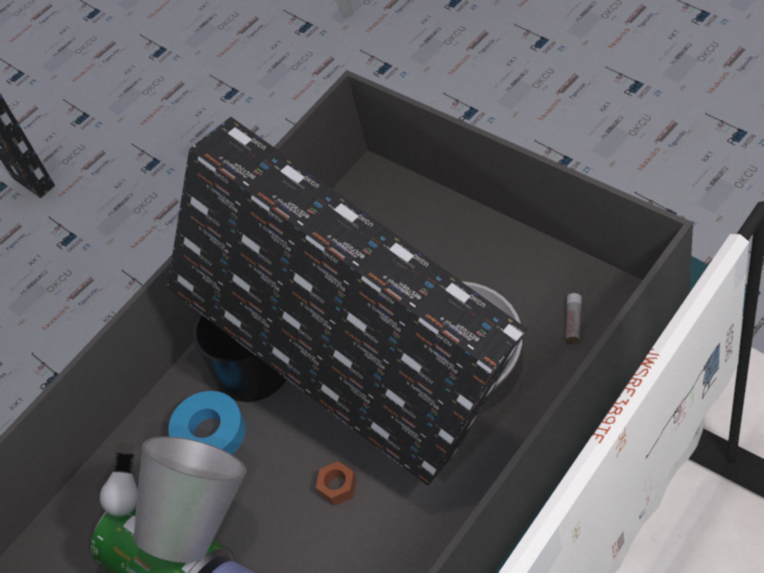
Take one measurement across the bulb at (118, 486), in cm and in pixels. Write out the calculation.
Actual span ≈ 5.3 cm
Opposite edges: (116, 515), (122, 453)
Apparent span = √((122 − 116)² + (515 − 453)²) = 62 px
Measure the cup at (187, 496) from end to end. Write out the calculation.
Actual span ≈ 10.7 cm
Opposite edges: (177, 561), (197, 441)
Apparent span = √((197 − 177)² + (561 − 441)²) = 122 px
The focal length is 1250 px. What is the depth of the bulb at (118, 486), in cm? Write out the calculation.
Distance = focal length × actual span / apparent span = 1250 × 5.3 / 62 = 106.9 cm
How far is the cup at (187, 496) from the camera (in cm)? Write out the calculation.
Distance = focal length × actual span / apparent span = 1250 × 10.7 / 122 = 109.6 cm
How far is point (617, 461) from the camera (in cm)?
75.0
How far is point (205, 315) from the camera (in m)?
1.117
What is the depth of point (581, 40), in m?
2.583
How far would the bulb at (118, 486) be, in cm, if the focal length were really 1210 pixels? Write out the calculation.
Distance = focal length × actual span / apparent span = 1210 × 5.3 / 62 = 103.4 cm
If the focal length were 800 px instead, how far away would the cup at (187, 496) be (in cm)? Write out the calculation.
Distance = focal length × actual span / apparent span = 800 × 10.7 / 122 = 70.2 cm
